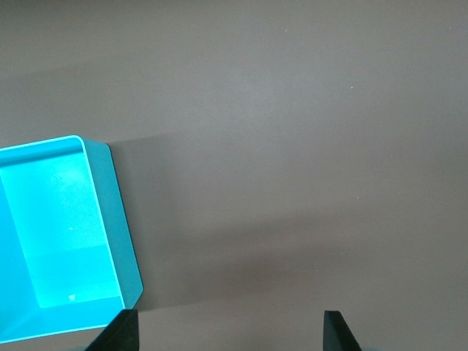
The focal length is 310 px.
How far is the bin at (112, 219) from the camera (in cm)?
53.4
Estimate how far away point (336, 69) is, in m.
0.538
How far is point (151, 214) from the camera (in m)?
0.595
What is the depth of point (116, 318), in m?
0.138
